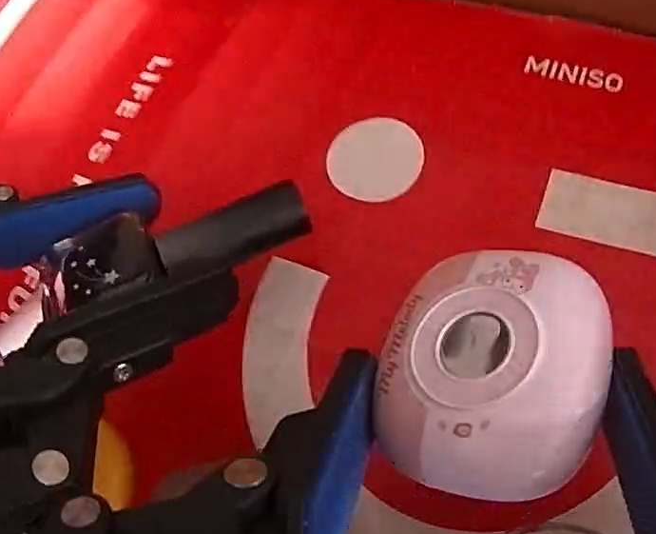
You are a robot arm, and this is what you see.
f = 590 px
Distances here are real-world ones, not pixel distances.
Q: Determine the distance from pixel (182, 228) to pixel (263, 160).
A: 5.8 centimetres
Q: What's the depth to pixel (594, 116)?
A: 16.9 centimetres
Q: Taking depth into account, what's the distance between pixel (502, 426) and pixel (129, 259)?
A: 9.8 centimetres
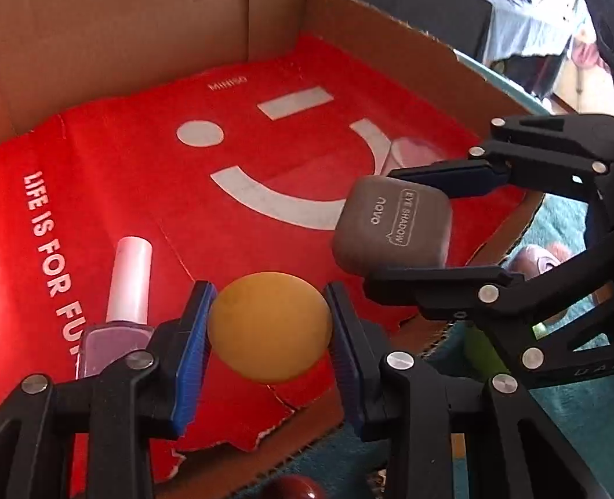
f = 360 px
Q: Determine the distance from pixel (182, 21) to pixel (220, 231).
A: 17.5 centimetres
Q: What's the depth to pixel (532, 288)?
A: 10.0 centimetres
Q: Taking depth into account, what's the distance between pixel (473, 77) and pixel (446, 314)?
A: 17.5 centimetres
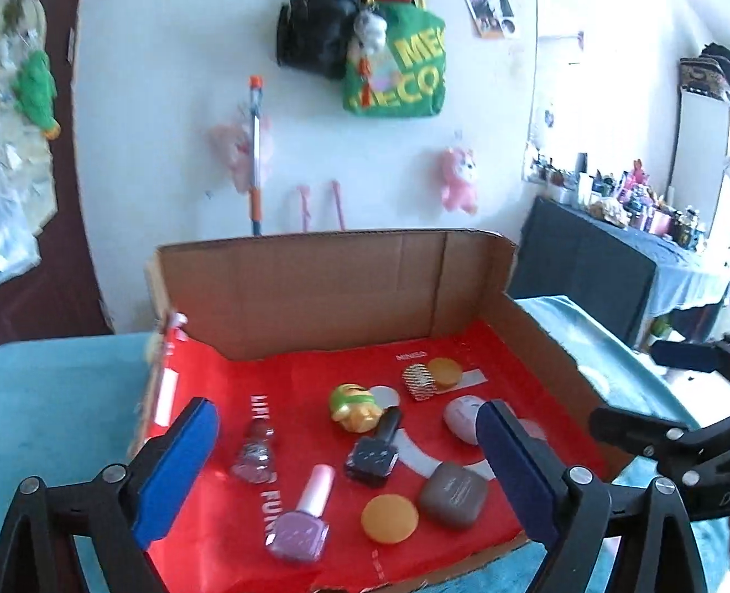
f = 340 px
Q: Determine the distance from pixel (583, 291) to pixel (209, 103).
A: 143.8 centimetres
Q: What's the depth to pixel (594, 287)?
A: 101.3 centimetres
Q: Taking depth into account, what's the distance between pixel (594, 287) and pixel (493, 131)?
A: 68.7 centimetres
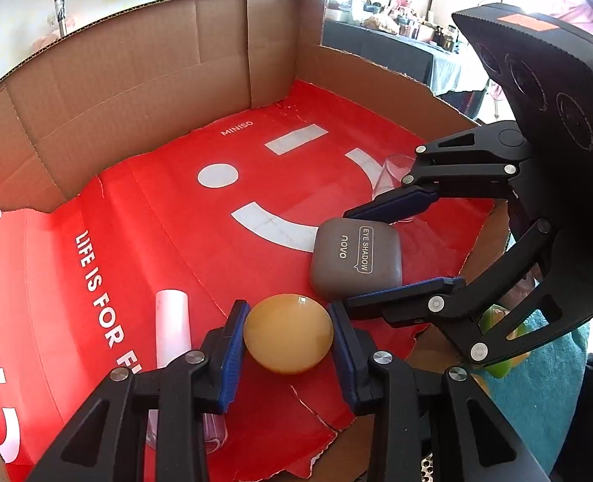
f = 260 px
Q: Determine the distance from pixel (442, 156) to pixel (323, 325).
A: 12.0 centimetres
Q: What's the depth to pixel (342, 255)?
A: 13.0 centimetres
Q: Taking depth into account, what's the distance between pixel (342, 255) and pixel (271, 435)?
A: 9.4 centimetres
